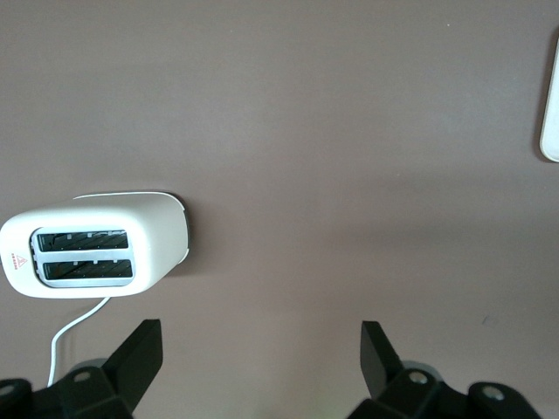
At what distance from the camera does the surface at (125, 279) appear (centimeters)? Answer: I'd say 46.9 centimeters.
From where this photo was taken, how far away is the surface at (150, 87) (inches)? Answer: Roughly 22.2 inches.
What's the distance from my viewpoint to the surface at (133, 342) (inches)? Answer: Close to 5.0 inches.
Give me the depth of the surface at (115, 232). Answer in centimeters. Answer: Depth: 49.1 centimeters.
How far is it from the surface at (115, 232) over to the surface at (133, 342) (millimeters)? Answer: About 410 millimeters apart.
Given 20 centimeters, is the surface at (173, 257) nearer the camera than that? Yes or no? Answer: No
